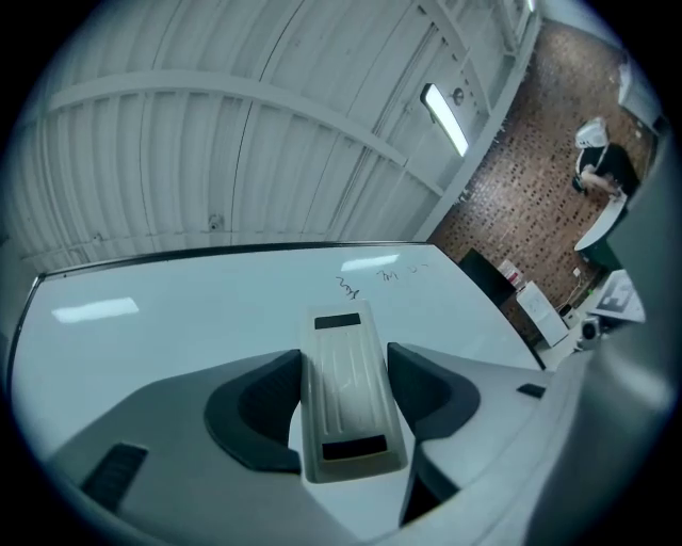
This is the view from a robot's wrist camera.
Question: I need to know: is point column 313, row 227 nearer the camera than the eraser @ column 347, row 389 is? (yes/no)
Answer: no

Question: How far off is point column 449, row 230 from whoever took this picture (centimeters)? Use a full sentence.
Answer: Measured from the camera, point column 449, row 230 is 226.6 centimeters away.

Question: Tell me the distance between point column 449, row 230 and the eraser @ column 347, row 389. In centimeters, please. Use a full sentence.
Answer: The distance separating point column 449, row 230 and the eraser @ column 347, row 389 is roughly 287.6 centimeters.

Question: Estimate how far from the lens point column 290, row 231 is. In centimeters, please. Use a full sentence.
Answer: Point column 290, row 231 appears at a camera distance of 163.1 centimeters.

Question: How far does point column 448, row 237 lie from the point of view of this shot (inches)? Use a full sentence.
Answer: Looking through the camera, point column 448, row 237 is about 90.2 inches away.

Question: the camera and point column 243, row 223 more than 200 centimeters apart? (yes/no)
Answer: no

